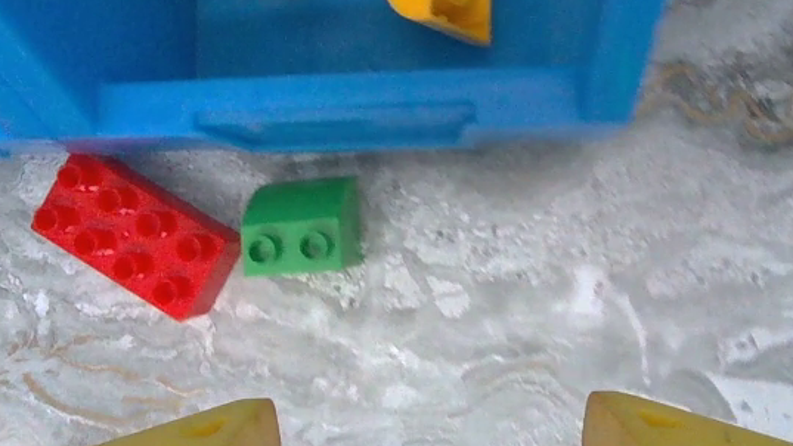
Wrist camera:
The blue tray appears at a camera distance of 15.3 centimeters.
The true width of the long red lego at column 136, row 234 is 3.3 centimeters.
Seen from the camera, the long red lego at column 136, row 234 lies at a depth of 18.9 centimeters.
